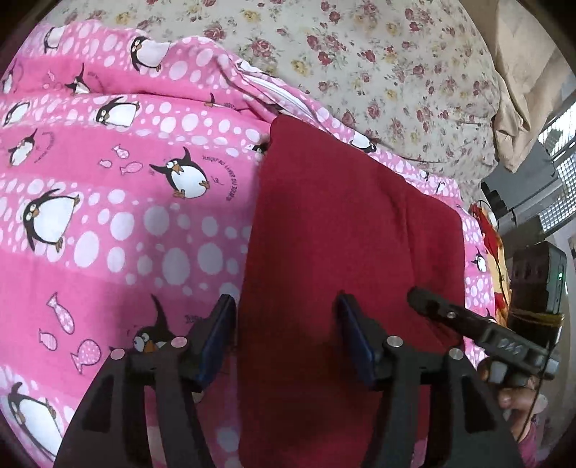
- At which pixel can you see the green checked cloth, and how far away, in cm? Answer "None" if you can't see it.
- None
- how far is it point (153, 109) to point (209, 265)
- around 19.0 cm
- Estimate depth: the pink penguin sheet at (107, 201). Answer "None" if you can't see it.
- around 11.4 cm
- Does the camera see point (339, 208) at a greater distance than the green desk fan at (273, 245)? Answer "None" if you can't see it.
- None
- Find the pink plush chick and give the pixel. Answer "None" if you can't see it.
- None
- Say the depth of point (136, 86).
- around 15.6 cm
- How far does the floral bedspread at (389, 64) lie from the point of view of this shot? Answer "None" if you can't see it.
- around 26.7 cm
